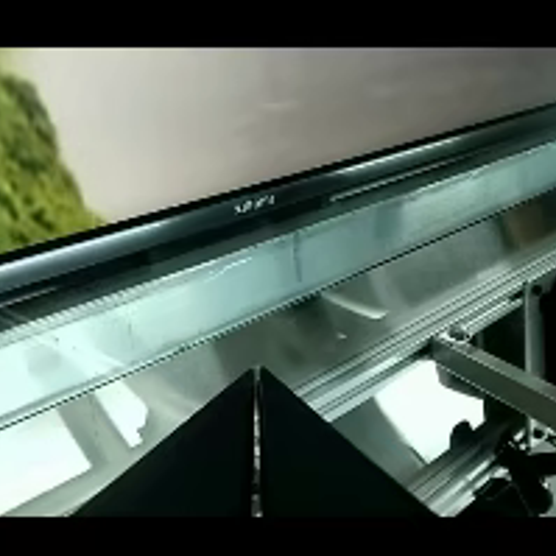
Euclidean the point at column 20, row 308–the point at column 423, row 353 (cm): 28.2
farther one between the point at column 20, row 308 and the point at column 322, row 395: point at column 322, row 395
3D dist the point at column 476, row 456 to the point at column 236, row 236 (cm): 30.2
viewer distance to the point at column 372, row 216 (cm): 41.9
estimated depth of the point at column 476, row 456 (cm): 53.4
